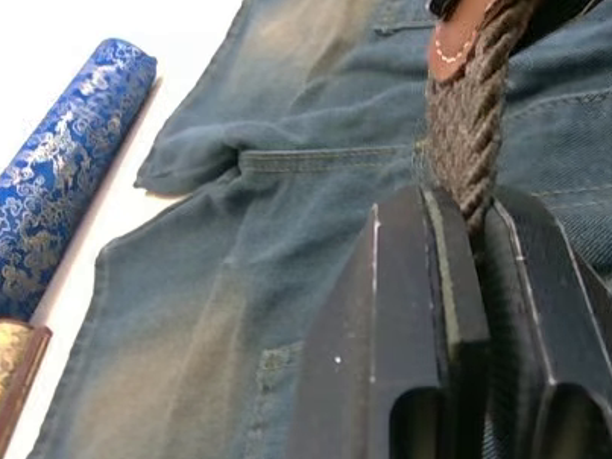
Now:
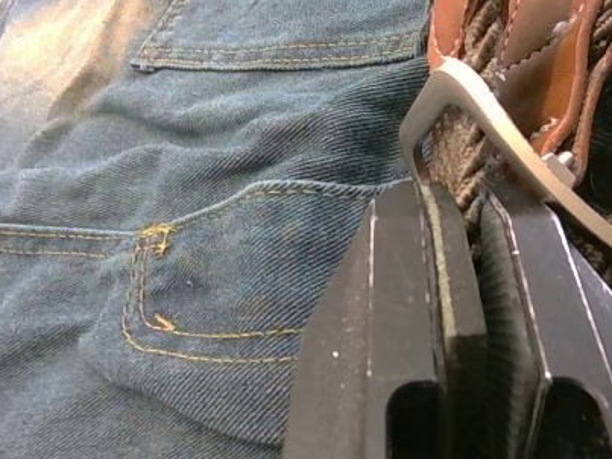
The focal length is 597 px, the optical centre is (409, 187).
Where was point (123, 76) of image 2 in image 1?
[367, 40]
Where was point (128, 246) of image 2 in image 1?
[404, 154]
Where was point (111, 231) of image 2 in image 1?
[385, 146]
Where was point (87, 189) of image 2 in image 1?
[359, 119]
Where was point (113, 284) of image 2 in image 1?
[394, 182]
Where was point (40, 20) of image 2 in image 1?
[279, 11]
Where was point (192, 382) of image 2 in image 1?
hidden
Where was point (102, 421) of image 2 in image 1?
hidden
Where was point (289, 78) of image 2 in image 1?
hidden
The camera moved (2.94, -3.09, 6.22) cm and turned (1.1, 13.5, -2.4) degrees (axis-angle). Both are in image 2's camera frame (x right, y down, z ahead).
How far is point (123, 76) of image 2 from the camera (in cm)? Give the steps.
In image 1: (367, 40)
Lens distortion: small
Without the rotation = (367, 40) rotated by (-1.1, -13.5, 2.4) degrees = (227, 41)
Parallax in x = 227 - 123 = 104 px
Pixels from centre = 227 - 409 = -182 px
Depth = (focal length × move right - pixels from centre × move ahead) / parallax = (597 × 2.94 - (-182) × 6.22) / 104 = (1755.18 - (-1132.04)) / 104 = 2887.22 / 104 = 27.8 cm
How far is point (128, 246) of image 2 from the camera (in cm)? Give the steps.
In image 1: (404, 154)
Lens distortion: small
Without the rotation = (404, 154) rotated by (-1.1, -13.5, 2.4) degrees = (262, 162)
Parallax in x = 262 - 128 = 134 px
Pixels from centre = 262 - 409 = -147 px
Depth = (focal length × move right - pixels from centre × move ahead) / parallax = (597 × 2.94 - (-147) × 6.22) / 134 = (1755.18 - (-914.34)) / 134 = 2669.52 / 134 = 19.9 cm
